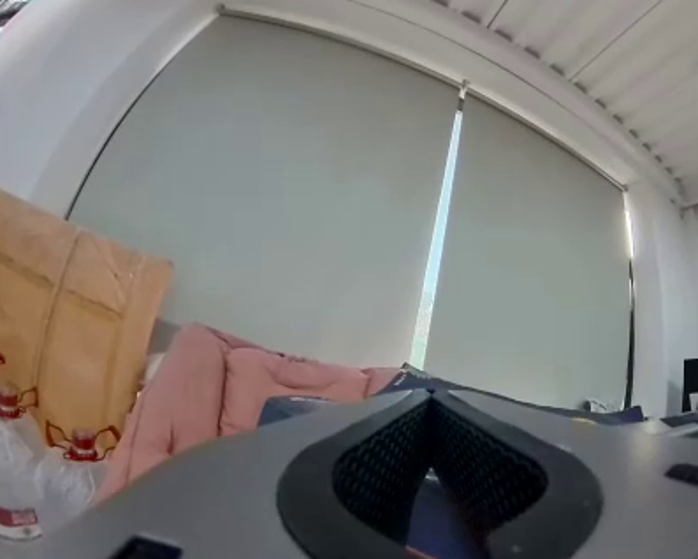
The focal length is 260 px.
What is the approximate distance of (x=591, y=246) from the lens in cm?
123.1

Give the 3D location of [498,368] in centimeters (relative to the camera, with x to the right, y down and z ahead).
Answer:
(64.8, 41.6, 103.1)

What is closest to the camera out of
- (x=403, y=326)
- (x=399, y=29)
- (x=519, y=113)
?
(x=403, y=326)

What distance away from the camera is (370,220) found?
3.574ft

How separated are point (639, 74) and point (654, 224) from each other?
1.149 meters

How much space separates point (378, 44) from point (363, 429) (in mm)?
1850

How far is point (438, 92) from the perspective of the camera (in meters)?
1.281

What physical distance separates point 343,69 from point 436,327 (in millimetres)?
1423

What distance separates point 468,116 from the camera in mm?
1268

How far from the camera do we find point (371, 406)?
0.319 ft

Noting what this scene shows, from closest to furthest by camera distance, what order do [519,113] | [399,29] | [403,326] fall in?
[403,326] < [399,29] < [519,113]

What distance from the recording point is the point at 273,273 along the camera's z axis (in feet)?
3.333

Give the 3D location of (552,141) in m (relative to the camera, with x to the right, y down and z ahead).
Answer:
(1.380, -0.993, 1.347)

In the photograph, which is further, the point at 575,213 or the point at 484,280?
the point at 575,213

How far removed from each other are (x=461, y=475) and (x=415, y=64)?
6.047 feet

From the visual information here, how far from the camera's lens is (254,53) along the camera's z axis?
3.908ft

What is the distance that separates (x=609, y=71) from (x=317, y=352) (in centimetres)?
240.7

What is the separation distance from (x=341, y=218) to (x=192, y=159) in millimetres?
705

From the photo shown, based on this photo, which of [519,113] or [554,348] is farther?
[519,113]

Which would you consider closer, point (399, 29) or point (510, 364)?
point (510, 364)

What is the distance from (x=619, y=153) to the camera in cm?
120.1

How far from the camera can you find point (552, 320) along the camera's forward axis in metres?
1.103

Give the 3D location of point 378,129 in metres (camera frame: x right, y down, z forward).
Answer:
(0.116, -0.732, 1.181)
